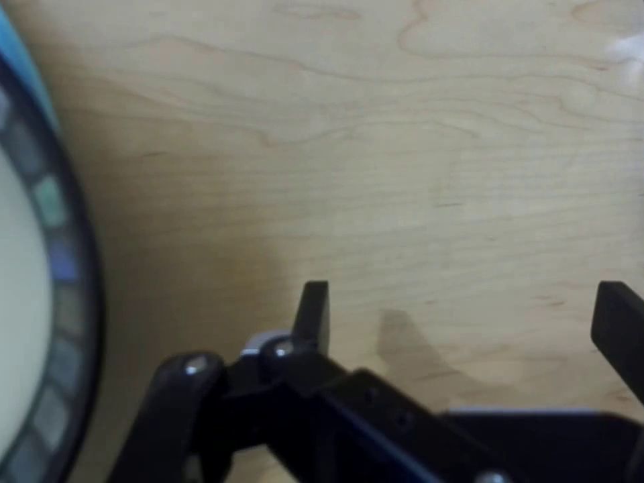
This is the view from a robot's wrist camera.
the spot at (8, 420) range from camera ... 147 millimeters
the spot at (494, 266) range from camera ... 216 millimeters
the spot at (61, 419) range from camera ... 130 millimeters
the spot at (433, 35) range from camera ... 207 millimeters
the spot at (320, 106) range from camera ... 197 millimeters
